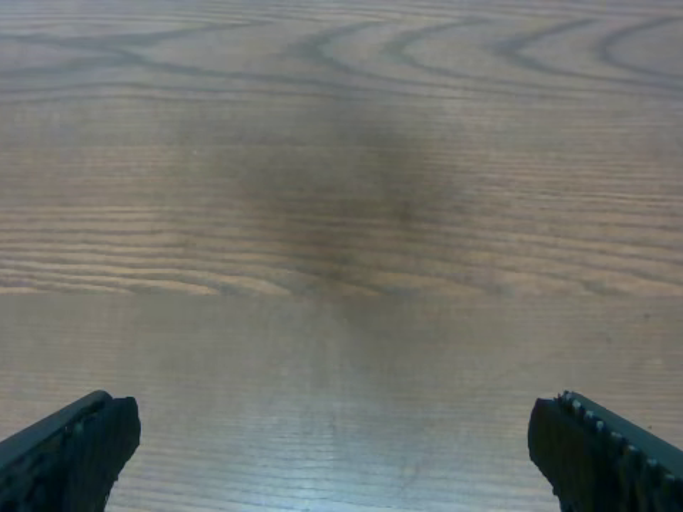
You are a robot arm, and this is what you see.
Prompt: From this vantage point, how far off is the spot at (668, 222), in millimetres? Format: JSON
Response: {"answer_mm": 397}

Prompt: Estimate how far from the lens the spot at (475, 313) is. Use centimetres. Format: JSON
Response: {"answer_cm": 37.8}

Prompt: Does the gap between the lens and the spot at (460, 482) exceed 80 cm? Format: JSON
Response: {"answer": false}

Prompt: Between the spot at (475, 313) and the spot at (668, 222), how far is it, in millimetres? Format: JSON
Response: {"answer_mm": 188}

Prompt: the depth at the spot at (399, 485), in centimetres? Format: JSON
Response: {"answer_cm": 34.0}

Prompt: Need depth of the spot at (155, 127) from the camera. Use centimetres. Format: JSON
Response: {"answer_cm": 44.1}

